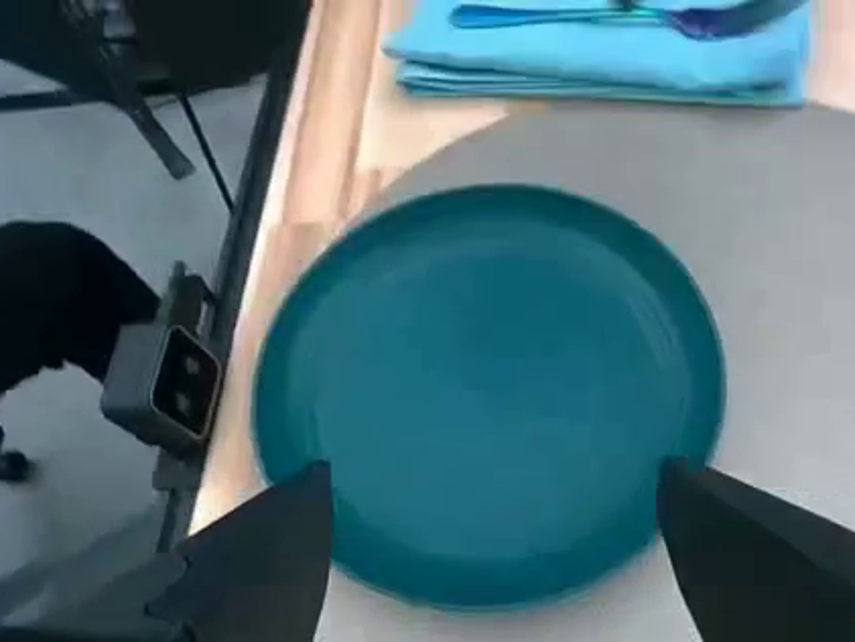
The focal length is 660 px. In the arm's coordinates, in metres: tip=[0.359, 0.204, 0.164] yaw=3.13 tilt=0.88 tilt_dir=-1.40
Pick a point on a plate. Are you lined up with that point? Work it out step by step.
Plate: at (490, 366)
Spot straight below the gripper: (553, 628)
Gap right in the picture: about -0.019 m
Gap up in the picture: about 0.111 m
Picture right, in the arm's axes = (cos(yaw), sin(yaw)) = (cos(3.13), sin(3.13)) = (-1.000, 0.012)
Picture up, in the arm's axes = (-sin(yaw), cos(yaw)) = (-0.012, -1.000)
Move = gap right * picture right + gap up * picture up = -0.019 * (-1.000, 0.012) + 0.111 * (-0.012, -1.000) = (0.018, -0.111) m
New position = tip + move = (0.359, 0.204) + (0.018, -0.111) = (0.377, 0.093) m
Length of the move = sqrt(0.018^2 + (-0.111)^2) = 0.112 m
Lined up (within 0.02 m)? 0.112 >= 0.02, so no
